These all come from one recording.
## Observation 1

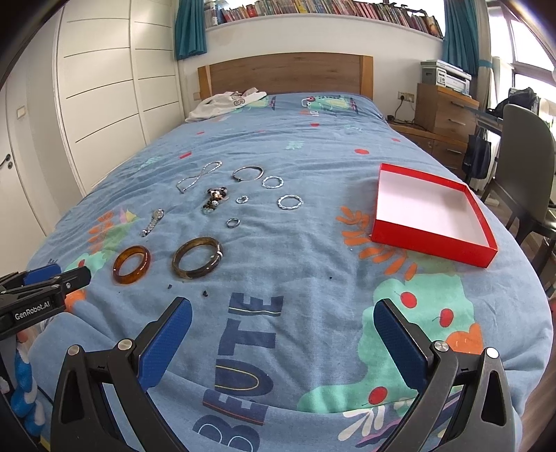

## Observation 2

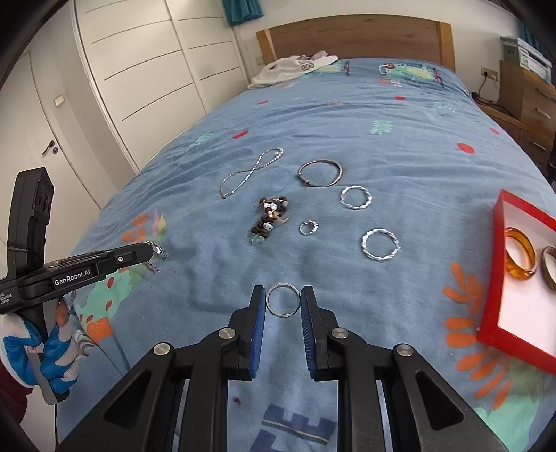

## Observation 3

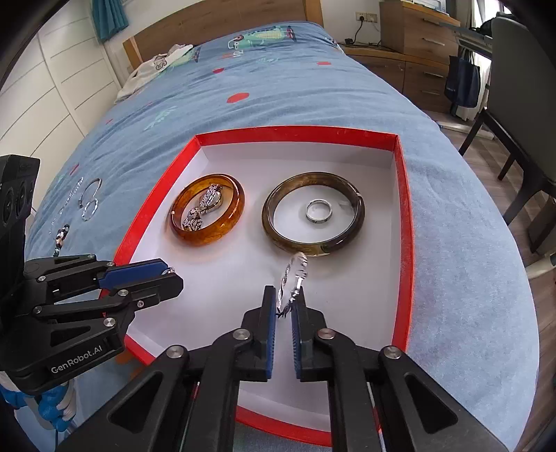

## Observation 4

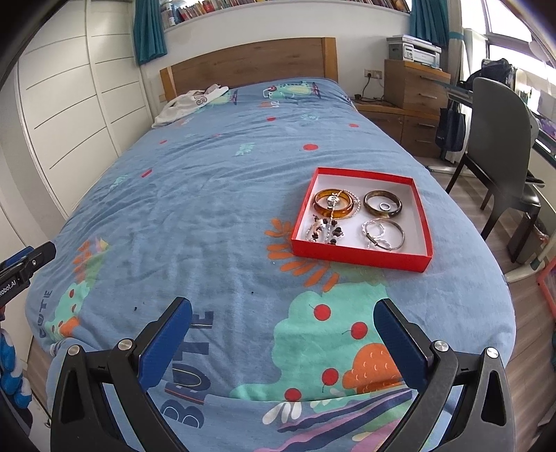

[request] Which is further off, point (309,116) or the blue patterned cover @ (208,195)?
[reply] point (309,116)
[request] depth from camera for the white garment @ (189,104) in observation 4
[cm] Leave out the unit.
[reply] 123.2
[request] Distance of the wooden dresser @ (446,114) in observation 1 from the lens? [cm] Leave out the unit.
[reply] 112.1
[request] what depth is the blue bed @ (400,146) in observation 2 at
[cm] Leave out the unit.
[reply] 32.9
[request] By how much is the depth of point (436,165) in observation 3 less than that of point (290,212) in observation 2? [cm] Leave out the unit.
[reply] 10.3
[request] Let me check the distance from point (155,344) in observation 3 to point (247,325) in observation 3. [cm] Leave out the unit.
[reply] 10.3
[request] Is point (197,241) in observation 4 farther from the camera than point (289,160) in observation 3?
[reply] Yes
